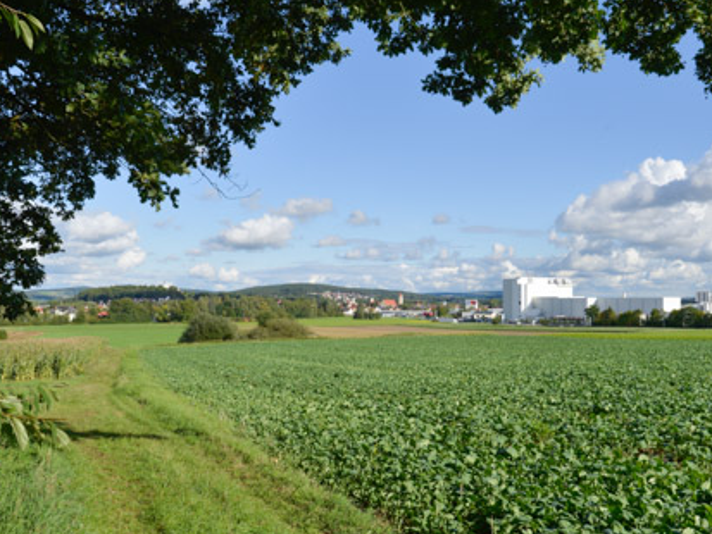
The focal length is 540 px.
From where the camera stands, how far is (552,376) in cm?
2235

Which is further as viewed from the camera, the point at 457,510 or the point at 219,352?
the point at 219,352

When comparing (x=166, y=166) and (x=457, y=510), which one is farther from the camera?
(x=166, y=166)

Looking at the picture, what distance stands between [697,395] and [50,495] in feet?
54.4

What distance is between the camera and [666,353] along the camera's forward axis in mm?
35048

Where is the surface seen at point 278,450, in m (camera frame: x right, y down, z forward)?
(-1.53, 3.87, 11.26)

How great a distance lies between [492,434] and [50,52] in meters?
9.27

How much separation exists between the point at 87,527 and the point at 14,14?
616 cm

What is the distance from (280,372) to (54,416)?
1103 centimetres

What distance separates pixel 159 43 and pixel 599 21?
618 cm

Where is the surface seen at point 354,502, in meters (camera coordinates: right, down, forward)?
(0.02, 3.64, 8.10)

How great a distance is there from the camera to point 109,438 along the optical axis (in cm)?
1322

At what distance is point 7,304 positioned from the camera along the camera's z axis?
31.7ft

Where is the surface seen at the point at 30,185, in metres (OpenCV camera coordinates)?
(-4.91, -1.21, 9.10)

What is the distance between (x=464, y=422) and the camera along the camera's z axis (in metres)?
12.3

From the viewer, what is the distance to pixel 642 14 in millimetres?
7313

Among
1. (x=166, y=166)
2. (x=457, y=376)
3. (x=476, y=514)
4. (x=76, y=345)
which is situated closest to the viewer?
(x=476, y=514)

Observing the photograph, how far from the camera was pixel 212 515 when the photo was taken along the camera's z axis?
24.6 feet

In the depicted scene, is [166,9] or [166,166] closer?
[166,9]

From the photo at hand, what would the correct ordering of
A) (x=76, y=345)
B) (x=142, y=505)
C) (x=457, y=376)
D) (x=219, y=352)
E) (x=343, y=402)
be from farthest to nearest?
(x=219, y=352) > (x=76, y=345) > (x=457, y=376) > (x=343, y=402) > (x=142, y=505)

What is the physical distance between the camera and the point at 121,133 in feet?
27.5

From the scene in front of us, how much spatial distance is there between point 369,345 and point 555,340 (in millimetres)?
25320

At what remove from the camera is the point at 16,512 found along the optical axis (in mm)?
7114
